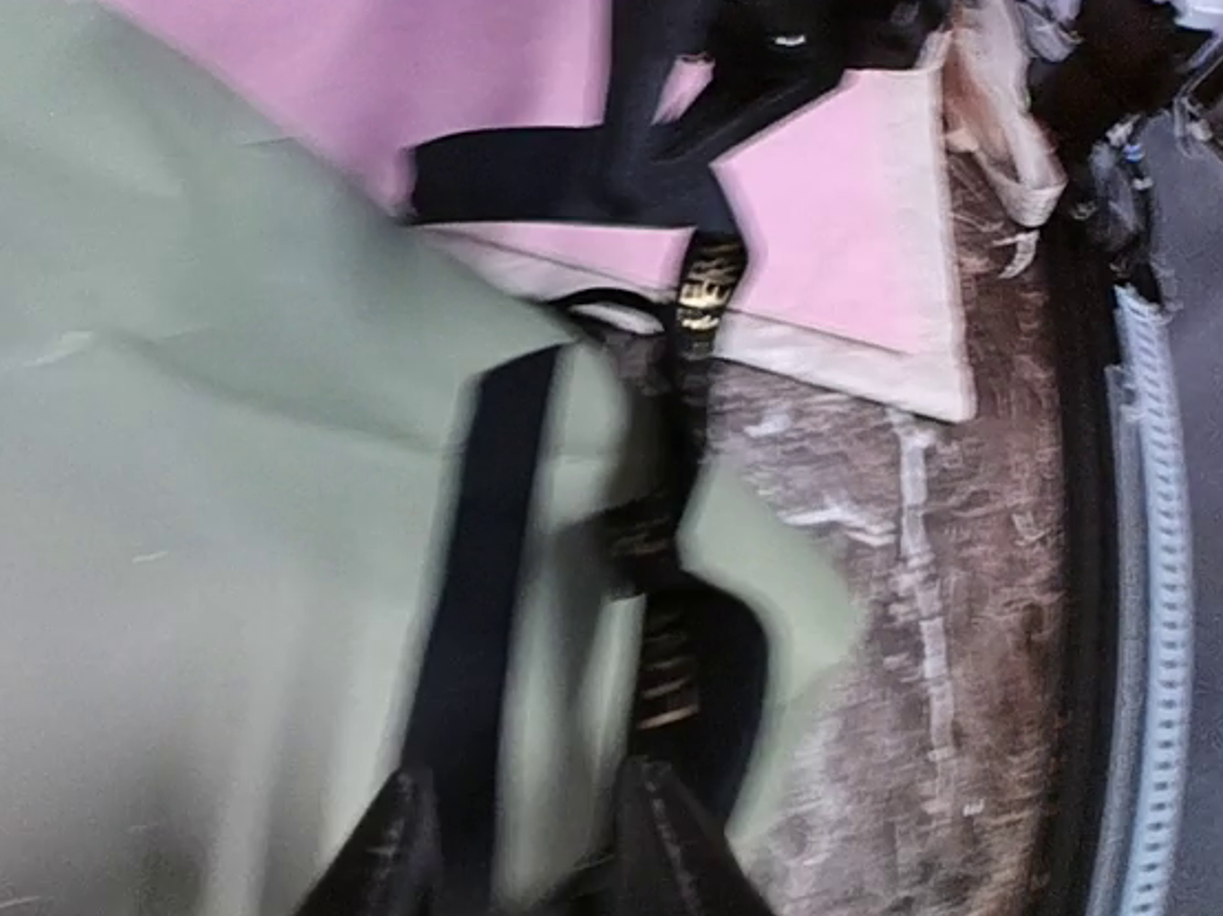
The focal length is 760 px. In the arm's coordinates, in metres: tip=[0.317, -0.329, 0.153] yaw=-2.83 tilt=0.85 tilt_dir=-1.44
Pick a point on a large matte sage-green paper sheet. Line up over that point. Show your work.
Large matte sage-green paper sheet: at (149, 382)
Where the gripper would land: (461, 762)
Gap right in the picture ≈ -0.080 m
Gap up in the picture ≈ 0.087 m
Picture right, in the arm's axes = (cos(yaw), sin(yaw)) = (cos(-2.83), sin(-2.83)) = (-0.952, -0.307)
Picture up, in the arm's axes = (-sin(yaw), cos(yaw)) = (0.307, -0.952)
Move = gap right × picture right + gap up × picture up = -0.080 × (-0.952, -0.307) + 0.087 × (0.307, -0.952) = (0.103, -0.058) m
New position = tip + move = (0.317, -0.329) + (0.103, -0.058) = (0.420, -0.387) m
Distance to move = √(0.103² + (-0.058)²) = 0.118 m
Lined up before the move (within 0.02 m)? 0.118 ≥ 0.02, so no
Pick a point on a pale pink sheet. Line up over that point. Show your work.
Pale pink sheet: at (389, 5)
Where the gripper would land: (461, 762)
Gap right in the picture ≈ -0.034 m
Gap up in the picture ≈ 0.317 m
Picture right, in the arm's axes = (cos(yaw), sin(yaw)) = (cos(-2.83), sin(-2.83)) = (-0.952, -0.307)
Picture up, in the arm's axes = (-sin(yaw), cos(yaw)) = (0.307, -0.952)
Move = gap right × picture right + gap up × picture up = -0.034 × (-0.952, -0.307) + 0.317 × (0.307, -0.952) = (0.130, -0.291) m
New position = tip + move = (0.317, -0.329) + (0.130, -0.291) = (0.447, -0.620) m
Distance to move = √(0.130² + (-0.291)²) = 0.319 m
Lined up before the move (within 0.02 m)? 0.319 ≥ 0.02, so no
